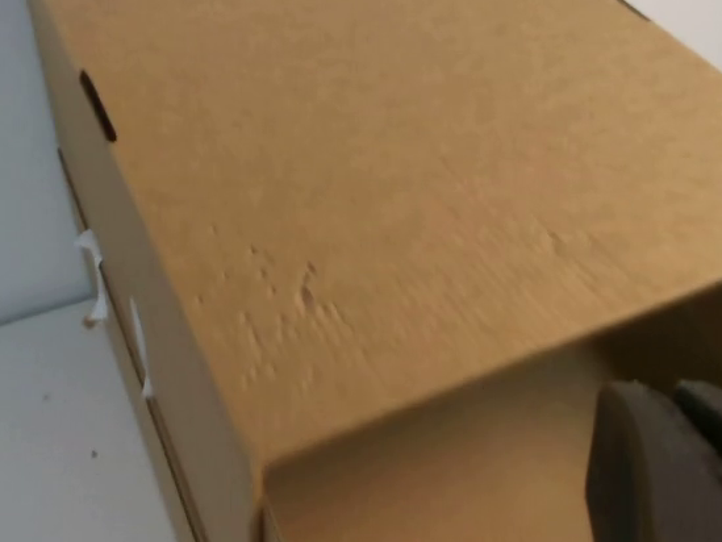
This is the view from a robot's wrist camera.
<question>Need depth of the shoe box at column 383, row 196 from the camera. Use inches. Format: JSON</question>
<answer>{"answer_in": 11.2}</answer>
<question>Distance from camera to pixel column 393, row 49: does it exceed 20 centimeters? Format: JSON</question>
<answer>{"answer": true}</answer>
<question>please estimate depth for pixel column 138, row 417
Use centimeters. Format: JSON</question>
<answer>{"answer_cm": 51.4}</answer>
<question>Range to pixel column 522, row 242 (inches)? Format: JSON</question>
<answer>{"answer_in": 10.7}</answer>
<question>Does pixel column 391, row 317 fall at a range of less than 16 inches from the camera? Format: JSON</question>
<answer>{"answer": true}</answer>
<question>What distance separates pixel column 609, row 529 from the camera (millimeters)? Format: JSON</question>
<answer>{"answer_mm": 105}</answer>
